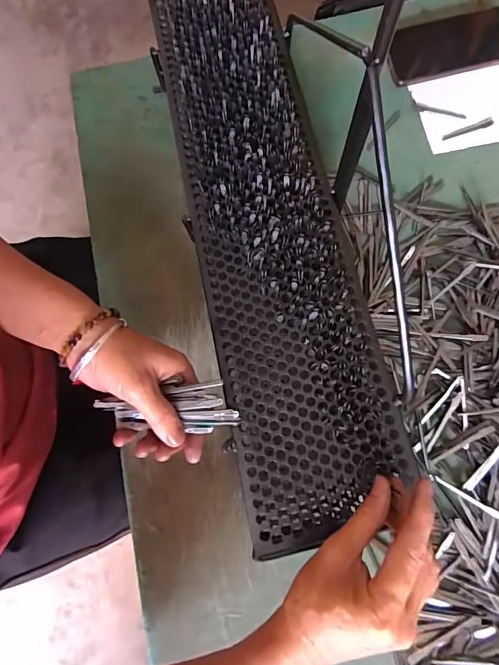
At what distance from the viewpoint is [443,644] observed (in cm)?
37.5

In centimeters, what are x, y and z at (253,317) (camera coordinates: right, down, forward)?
(0.7, -2.0, 37.3)

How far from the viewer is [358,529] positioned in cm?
29.9

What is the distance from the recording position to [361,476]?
13.66 inches

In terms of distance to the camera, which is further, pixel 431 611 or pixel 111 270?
pixel 111 270

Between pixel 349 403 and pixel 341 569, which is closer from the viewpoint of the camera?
pixel 341 569

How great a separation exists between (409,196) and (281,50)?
22.6cm

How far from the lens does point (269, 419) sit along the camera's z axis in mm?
360

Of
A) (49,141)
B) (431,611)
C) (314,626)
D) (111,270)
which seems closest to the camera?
(314,626)

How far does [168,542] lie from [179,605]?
51 mm

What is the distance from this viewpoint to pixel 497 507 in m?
0.376

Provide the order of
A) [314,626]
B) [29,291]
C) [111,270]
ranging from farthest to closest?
[111,270] > [29,291] > [314,626]

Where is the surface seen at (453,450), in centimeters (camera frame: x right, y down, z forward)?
(19.9, 10.7, 39.5)

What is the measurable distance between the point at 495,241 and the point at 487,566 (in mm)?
318

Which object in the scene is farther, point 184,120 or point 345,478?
point 184,120

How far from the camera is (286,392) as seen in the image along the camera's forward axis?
0.362m

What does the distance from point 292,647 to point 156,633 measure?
174mm

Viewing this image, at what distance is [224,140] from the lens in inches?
15.35

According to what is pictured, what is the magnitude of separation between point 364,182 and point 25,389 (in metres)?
0.429

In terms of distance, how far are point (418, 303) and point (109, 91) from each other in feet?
1.535

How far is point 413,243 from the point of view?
43.6 centimetres

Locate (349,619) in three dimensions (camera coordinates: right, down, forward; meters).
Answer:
(0.063, 0.167, 0.265)

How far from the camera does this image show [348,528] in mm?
300
